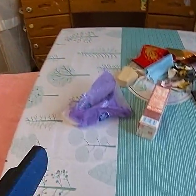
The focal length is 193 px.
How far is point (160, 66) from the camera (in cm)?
51.1
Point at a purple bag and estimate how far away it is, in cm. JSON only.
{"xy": [97, 101], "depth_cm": 40.8}
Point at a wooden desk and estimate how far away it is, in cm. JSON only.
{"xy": [109, 4], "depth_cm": 109.5}
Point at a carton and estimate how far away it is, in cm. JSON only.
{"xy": [153, 111], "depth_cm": 38.7}
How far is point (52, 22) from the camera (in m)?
1.16
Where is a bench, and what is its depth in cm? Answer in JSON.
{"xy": [161, 184], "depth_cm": 33.0}
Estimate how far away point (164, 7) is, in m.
1.10
